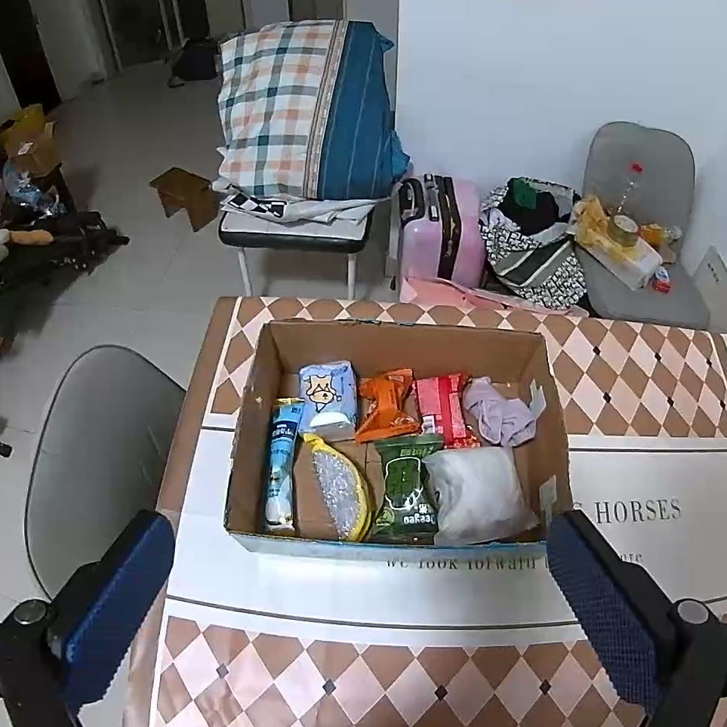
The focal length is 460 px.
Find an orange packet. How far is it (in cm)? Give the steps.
Pixel: (390, 402)
Opposite edges: (380, 373), (387, 438)
Span in the image = √((387 - 380)² + (438 - 373)²) = 65 px
Physical span ≈ 7.4 cm
Depth = focal length × physical span / span in the image = 460 × 7.4 / 65 = 52.4 cm
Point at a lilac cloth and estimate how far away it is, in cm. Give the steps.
Pixel: (494, 415)
Opposite edges: (482, 437), (508, 398)
Span in the image = √((508 - 482)² + (437 - 398)²) = 47 px
Physical span ≈ 5.3 cm
Depth = focal length × physical span / span in the image = 460 × 5.3 / 47 = 51.9 cm
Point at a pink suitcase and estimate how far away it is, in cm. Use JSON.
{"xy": [440, 228], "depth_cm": 109.2}
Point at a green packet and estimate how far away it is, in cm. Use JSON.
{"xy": [407, 489], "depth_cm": 46.8}
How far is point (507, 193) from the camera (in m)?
1.191
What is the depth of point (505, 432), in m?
0.493
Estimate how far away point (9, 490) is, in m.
1.188
